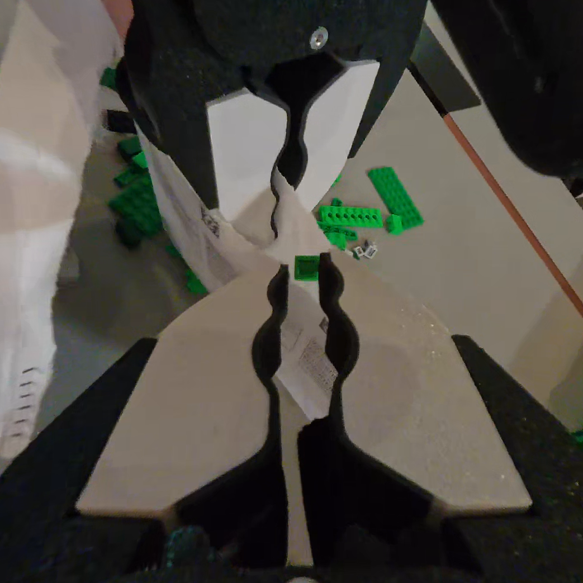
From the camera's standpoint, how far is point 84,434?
76 millimetres

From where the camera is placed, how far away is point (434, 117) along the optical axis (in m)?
0.520

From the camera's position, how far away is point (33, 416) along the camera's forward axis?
17.9 centimetres

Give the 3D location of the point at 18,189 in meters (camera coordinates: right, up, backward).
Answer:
(-0.090, 0.034, -0.155)

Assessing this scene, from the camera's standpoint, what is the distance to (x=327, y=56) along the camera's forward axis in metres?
0.139

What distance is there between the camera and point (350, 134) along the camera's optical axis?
0.536 feet

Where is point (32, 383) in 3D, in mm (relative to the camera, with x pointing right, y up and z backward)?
(-96, -34, -173)

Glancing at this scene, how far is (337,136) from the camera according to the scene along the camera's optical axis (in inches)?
6.35

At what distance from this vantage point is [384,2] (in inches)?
4.79

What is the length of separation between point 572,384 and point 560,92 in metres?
0.467

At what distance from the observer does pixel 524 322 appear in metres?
0.440

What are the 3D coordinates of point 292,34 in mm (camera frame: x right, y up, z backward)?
(1, 64, -113)

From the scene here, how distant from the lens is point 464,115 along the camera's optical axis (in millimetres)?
558
